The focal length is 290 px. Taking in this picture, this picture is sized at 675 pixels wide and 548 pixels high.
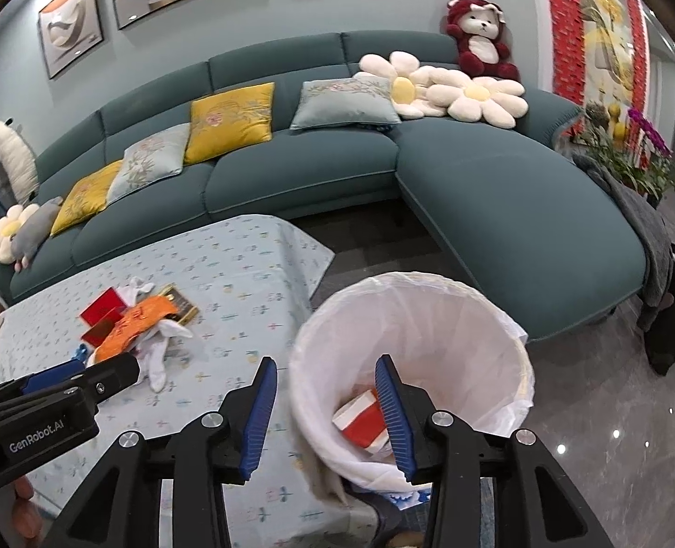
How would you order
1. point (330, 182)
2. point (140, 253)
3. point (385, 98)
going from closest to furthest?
point (140, 253), point (330, 182), point (385, 98)

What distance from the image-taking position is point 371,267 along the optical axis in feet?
3.505

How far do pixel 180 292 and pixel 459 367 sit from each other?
451 millimetres

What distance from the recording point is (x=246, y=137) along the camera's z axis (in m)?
1.043

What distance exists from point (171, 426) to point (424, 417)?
0.306 metres

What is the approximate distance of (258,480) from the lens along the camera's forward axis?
0.700 feet

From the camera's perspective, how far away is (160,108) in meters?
1.161

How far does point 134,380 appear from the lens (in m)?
0.125

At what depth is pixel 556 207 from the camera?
0.550 meters

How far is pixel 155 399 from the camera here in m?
0.283

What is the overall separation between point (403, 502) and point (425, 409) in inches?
16.30

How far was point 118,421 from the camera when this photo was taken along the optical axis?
257 millimetres

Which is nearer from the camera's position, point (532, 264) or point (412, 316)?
point (412, 316)

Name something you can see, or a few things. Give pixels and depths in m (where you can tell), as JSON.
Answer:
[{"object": "sofa", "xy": [509, 214], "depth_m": 0.552}, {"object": "red carton", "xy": [360, 419]}, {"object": "lined bin", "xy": [416, 326], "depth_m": 0.397}]

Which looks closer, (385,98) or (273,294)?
(273,294)

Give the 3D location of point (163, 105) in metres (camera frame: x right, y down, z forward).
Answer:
(-0.919, -0.932, 1.156)

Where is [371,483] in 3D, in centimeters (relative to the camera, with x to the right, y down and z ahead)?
(2.9, 16.4, 18.4)

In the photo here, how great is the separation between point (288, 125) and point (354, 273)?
0.777m
